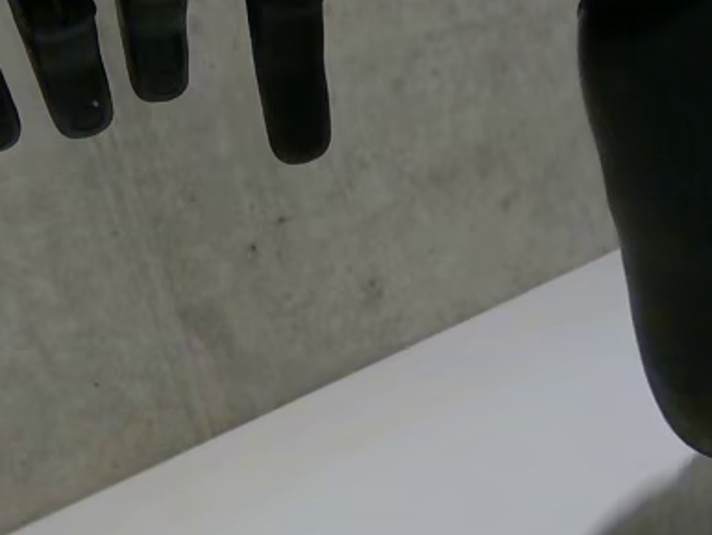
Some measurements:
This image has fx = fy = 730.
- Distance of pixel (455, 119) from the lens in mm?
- 805 millimeters
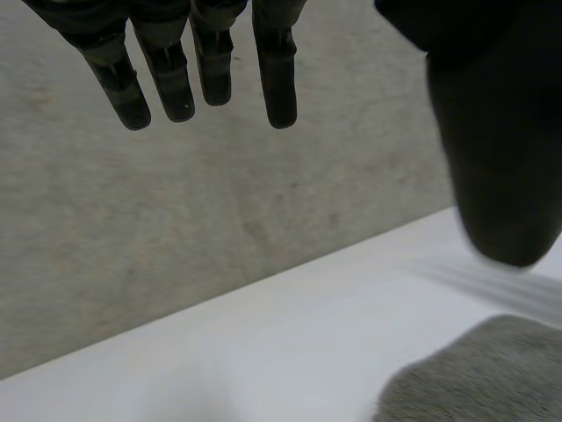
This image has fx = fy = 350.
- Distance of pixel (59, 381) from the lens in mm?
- 502 millimeters
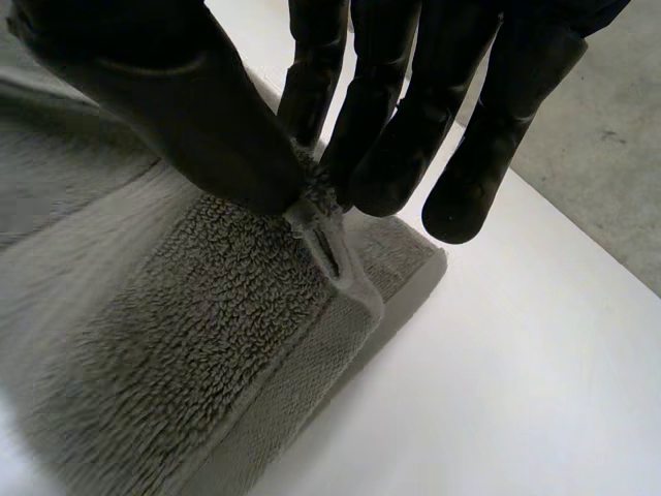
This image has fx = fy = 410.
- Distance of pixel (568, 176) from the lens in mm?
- 544 millimeters
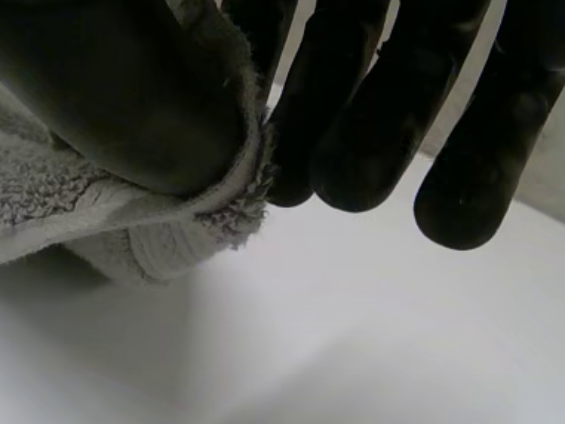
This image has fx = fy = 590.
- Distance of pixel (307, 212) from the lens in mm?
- 470 millimeters
